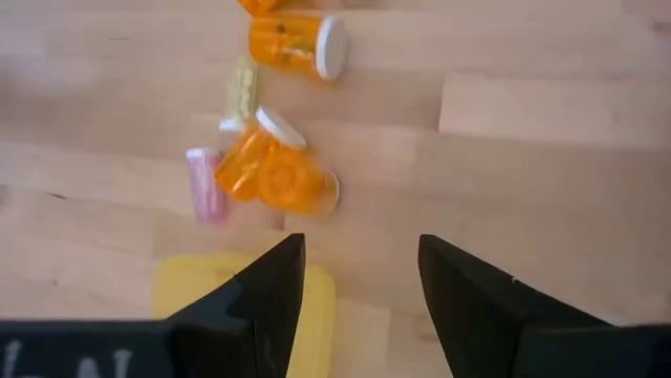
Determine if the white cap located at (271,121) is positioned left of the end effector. yes
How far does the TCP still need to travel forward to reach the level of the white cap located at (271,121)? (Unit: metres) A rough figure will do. 0.15 m
